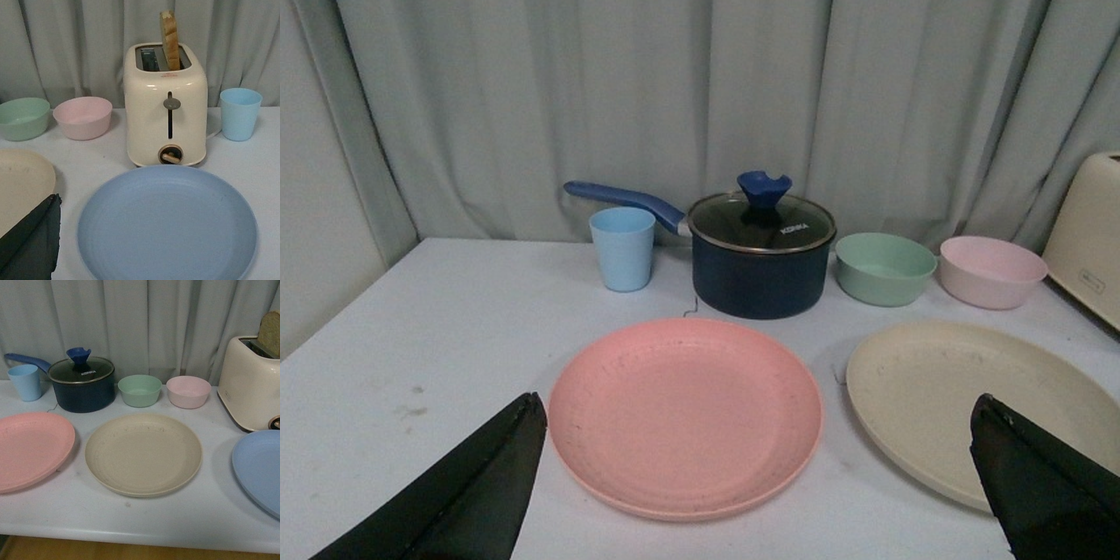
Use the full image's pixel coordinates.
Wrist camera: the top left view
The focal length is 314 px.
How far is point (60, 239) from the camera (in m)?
0.415
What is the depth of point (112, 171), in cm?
54.0
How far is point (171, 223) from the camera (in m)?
0.422
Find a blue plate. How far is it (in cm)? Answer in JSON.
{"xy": [167, 234], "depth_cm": 40.7}
